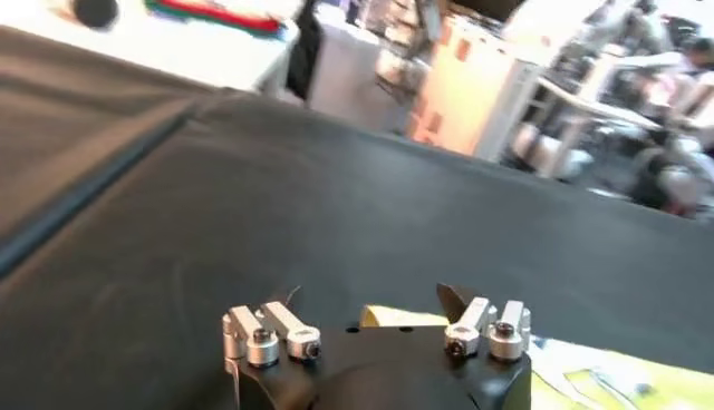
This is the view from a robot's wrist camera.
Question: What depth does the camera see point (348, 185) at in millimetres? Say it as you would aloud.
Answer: Four hundred twelve millimetres.

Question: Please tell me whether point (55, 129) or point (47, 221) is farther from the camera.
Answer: Point (55, 129).

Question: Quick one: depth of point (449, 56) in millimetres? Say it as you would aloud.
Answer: One thousand five hundred forty-one millimetres.

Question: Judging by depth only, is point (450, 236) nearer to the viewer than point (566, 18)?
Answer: Yes.

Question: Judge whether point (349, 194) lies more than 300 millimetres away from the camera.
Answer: Yes.

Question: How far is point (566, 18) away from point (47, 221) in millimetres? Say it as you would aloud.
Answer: Two thousand six hundred fifty-five millimetres.

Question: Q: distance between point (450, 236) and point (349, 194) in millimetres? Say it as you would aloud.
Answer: One hundred seventeen millimetres.

